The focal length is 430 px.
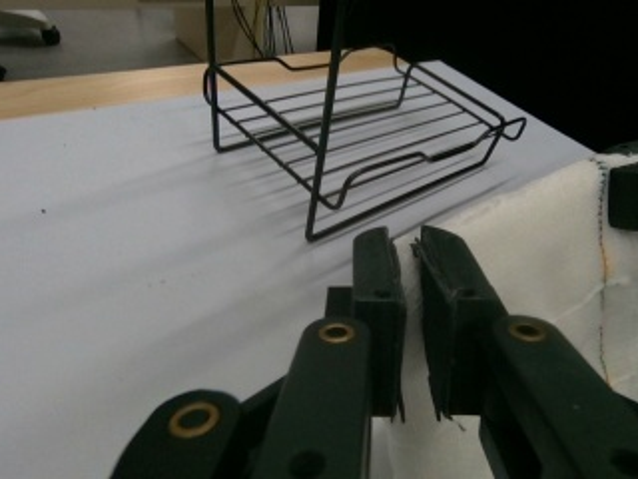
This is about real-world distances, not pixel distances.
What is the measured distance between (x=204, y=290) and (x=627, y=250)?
0.187 metres

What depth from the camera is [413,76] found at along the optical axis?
18.47 inches

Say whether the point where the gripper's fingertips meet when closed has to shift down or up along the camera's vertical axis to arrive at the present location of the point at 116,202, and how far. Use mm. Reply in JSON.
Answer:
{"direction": "up", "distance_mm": 29}

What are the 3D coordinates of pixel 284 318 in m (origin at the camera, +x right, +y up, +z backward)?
(-0.017, -0.039, -0.219)

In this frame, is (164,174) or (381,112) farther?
(381,112)

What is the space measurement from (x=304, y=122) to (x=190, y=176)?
12.0 cm

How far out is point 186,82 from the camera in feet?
1.393

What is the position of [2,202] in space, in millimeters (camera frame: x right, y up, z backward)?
(-169, 20, -248)

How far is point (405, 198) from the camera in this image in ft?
1.021

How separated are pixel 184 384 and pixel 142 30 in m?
2.129

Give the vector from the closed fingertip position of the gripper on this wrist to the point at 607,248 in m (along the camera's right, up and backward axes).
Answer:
(0.080, 0.004, -0.029)

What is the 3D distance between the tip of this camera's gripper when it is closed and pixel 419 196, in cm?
21.5

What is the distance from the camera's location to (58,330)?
7.78 inches

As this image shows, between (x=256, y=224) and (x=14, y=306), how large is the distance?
122 millimetres

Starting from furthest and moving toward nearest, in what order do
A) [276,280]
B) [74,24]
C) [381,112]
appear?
1. [74,24]
2. [381,112]
3. [276,280]

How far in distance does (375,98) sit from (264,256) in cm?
24.4

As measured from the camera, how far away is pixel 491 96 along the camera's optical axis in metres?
0.487

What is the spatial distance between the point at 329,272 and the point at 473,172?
18.2 centimetres

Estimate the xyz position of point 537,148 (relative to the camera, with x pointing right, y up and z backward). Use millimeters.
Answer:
(217, 90, -410)

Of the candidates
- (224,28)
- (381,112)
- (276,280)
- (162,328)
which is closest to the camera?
(162,328)

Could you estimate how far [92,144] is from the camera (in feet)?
0.979

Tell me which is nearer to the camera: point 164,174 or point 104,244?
point 104,244

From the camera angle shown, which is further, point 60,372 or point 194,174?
point 194,174

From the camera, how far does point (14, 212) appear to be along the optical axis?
0.802ft

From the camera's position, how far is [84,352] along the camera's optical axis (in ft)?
0.630

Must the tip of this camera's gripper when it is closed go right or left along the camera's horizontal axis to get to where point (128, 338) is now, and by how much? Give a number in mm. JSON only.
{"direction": "left", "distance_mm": 104}

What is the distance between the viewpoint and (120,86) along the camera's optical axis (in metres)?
0.399
